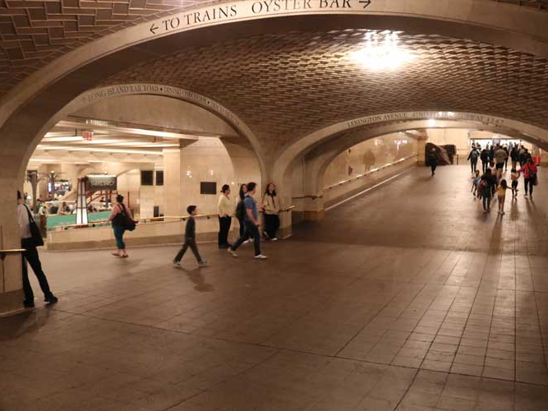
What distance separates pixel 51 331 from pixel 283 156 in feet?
30.3

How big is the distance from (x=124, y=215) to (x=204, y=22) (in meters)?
6.52

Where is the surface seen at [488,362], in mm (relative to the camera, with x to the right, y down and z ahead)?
(2212, 1623, 5140)

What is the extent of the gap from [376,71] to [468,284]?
14.0 feet

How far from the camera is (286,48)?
8132 millimetres

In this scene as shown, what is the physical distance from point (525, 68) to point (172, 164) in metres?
13.5

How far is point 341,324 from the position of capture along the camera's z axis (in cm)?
640

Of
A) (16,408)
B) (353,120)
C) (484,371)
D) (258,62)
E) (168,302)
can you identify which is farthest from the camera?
(353,120)

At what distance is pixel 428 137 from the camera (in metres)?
36.8

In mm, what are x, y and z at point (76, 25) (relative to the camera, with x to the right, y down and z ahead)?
(-2286, -2081, 5806)

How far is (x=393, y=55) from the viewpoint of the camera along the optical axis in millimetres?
8395

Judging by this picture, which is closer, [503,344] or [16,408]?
[16,408]

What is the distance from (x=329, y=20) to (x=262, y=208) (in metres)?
8.79

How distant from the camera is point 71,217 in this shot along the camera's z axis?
1436cm

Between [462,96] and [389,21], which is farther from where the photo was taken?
[462,96]

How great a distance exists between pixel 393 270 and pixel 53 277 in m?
6.35

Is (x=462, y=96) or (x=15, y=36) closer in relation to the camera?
(x=15, y=36)

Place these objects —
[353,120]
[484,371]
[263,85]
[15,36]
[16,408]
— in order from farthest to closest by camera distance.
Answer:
1. [353,120]
2. [263,85]
3. [15,36]
4. [484,371]
5. [16,408]

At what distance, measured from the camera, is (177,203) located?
19428 millimetres

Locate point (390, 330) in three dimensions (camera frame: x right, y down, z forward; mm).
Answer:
(1436, 1542, 6140)

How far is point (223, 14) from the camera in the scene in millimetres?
5507

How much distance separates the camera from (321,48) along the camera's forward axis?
814 cm

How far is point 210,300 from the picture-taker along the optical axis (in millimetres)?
7447
